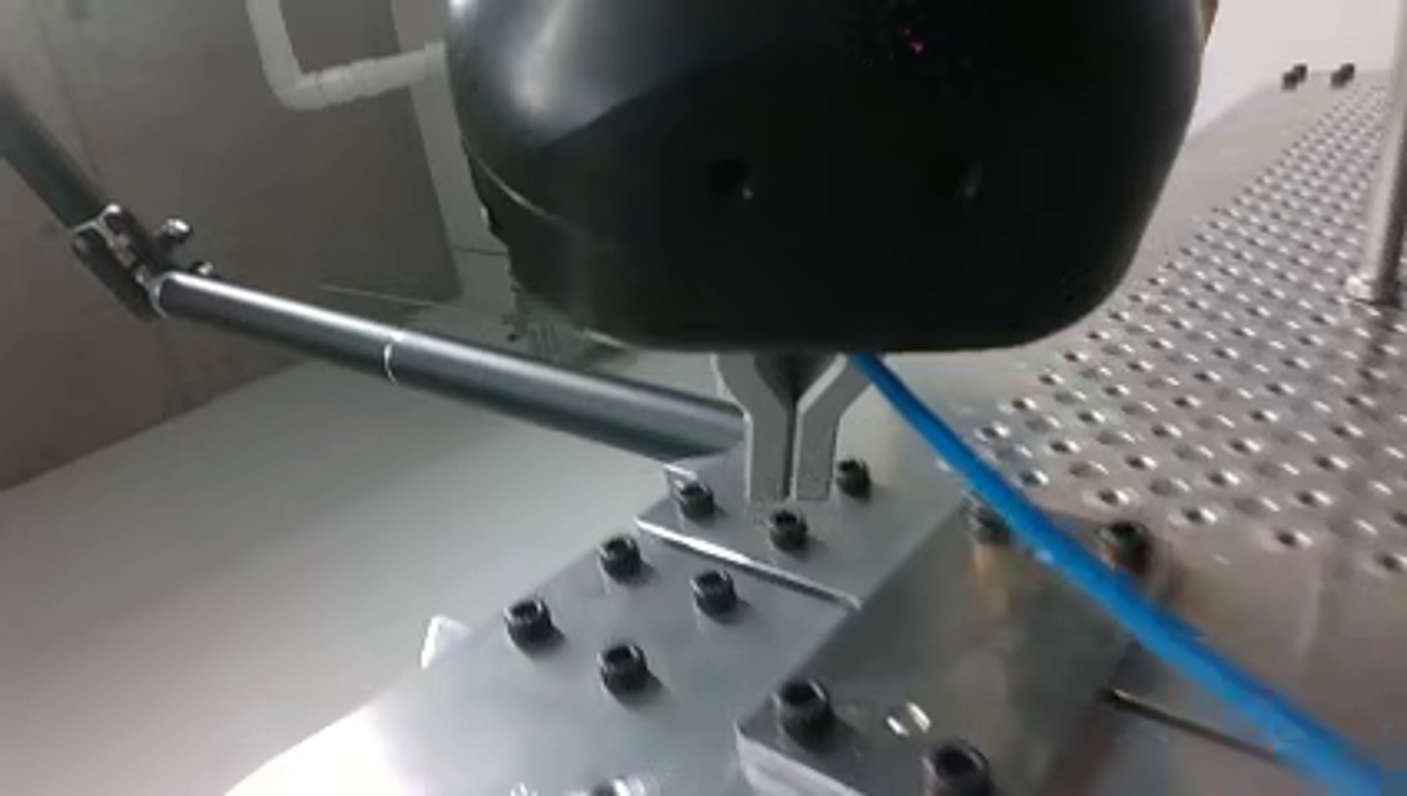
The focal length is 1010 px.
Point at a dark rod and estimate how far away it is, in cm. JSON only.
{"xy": [652, 422], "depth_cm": 39.8}
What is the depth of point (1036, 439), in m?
0.282
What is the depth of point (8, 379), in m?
2.007
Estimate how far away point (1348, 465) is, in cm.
25.1
